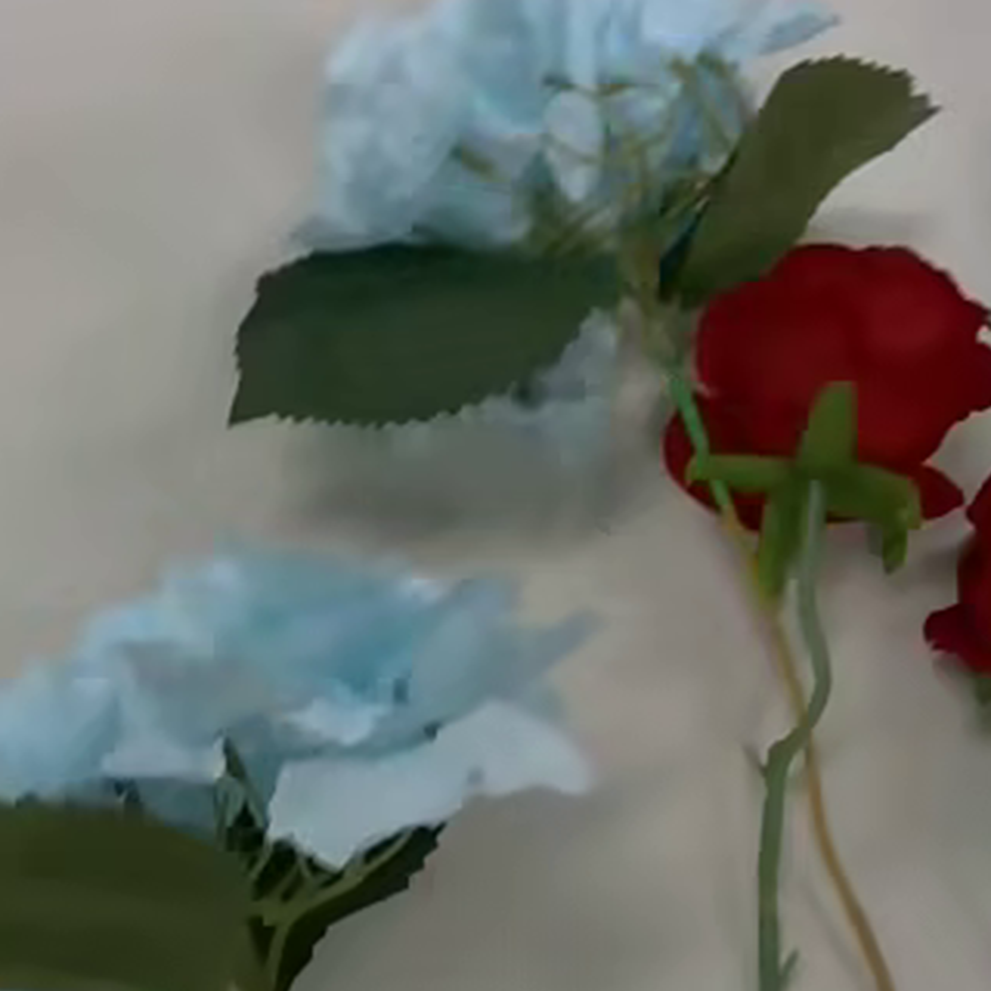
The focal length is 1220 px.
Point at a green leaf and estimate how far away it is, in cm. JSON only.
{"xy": [388, 329], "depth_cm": 30.2}
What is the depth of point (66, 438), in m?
0.335
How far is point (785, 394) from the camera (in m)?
0.330
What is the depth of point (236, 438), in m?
0.346
